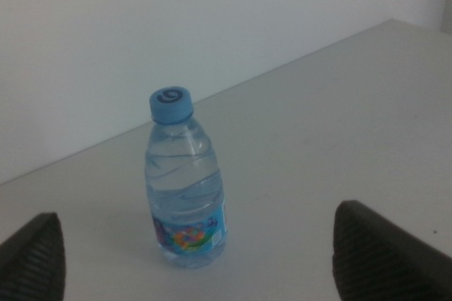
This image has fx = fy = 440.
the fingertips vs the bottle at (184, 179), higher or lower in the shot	Lower.
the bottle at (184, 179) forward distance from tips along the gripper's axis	22.1 cm.
